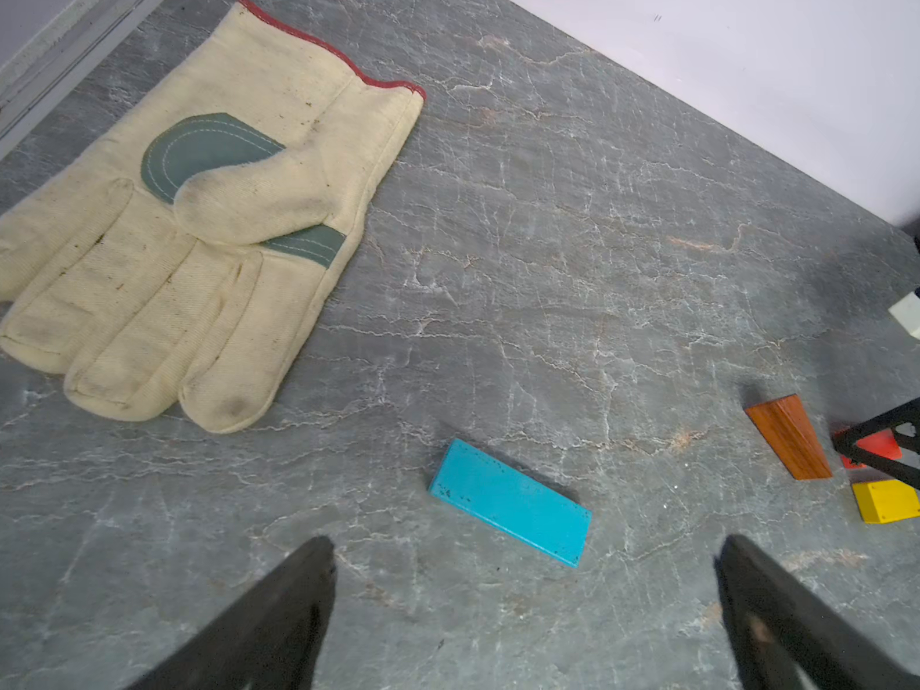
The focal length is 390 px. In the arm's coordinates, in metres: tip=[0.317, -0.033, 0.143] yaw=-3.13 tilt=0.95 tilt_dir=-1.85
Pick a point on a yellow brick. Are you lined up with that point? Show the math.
Yellow brick: at (887, 502)
Going straight down, the gripper lands at: (427, 542)
Gap right in the picture ≈ 0.361 m
Gap up in the picture ≈ 0.022 m
Picture right, in the arm's axes = (cos(yaw), sin(yaw)) = (cos(-3.13), sin(-3.13)) = (-1.000, -0.012)
Picture up, in the arm's axes = (-sin(yaw), cos(yaw)) = (0.012, -1.000)
Move = gap right × picture right + gap up × picture up = 0.361 × (-1.000, -0.012) + 0.022 × (0.012, -1.000) = (-0.361, -0.026) m
Goal = tip + move = (0.317, -0.033) + (-0.361, -0.026) = (-0.044, -0.059) m
Length of the move = √((-0.361)² + (-0.026)²) = 0.362 m
Lined up (within 0.02 m)? 0.362 ≥ 0.02, so no
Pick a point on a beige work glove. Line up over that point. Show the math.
Beige work glove: at (187, 235)
Going straight down, the gripper lands at: (427, 542)
Gap right in the picture ≈ -0.139 m
Gap up in the picture ≈ 0.138 m
Picture right, in the arm's axes = (cos(yaw), sin(yaw)) = (cos(-3.13), sin(-3.13)) = (-1.000, -0.012)
Picture up, in the arm's axes = (-sin(yaw), cos(yaw)) = (0.012, -1.000)
Move = gap right × picture right + gap up × picture up = -0.139 × (-1.000, -0.012) + 0.138 × (0.012, -1.000) = (0.141, -0.136) m
Goal = tip + move = (0.317, -0.033) + (0.141, -0.136) = (0.458, -0.169) m
Length of the move = √(0.141² + (-0.136)²) = 0.196 m
Lined up before the move (within 0.02 m)? 0.196 ≥ 0.02, so no
